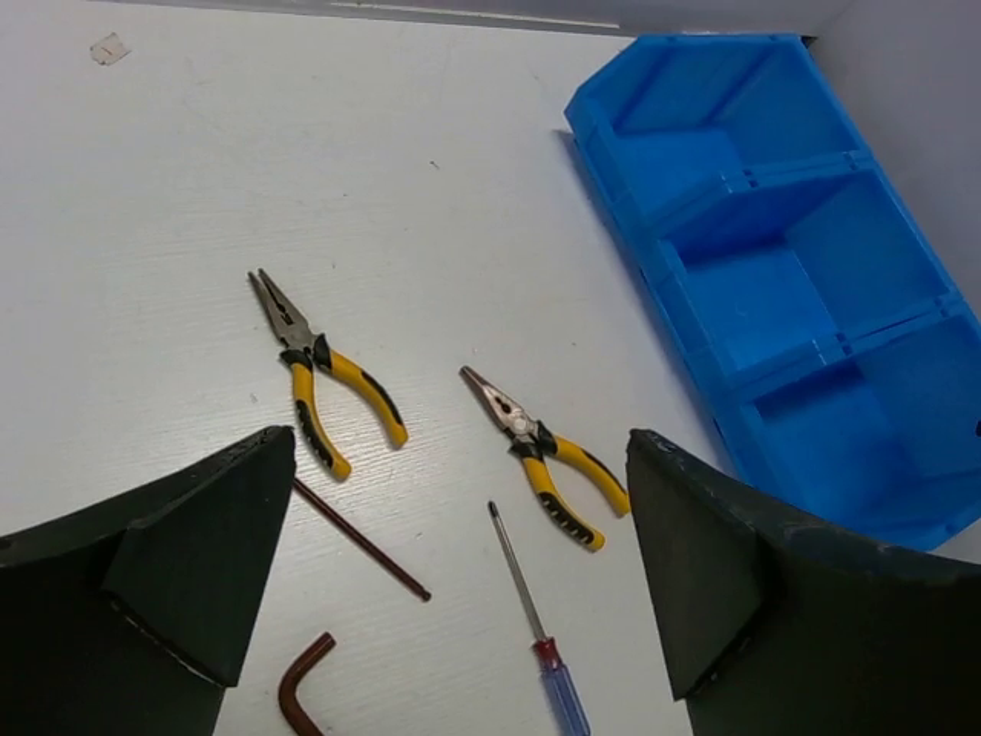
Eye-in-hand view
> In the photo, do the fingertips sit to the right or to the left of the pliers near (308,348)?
right
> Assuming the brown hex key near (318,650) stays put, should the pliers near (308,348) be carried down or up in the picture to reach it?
down
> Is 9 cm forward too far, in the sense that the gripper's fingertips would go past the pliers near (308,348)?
No
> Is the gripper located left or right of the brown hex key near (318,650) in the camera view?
right
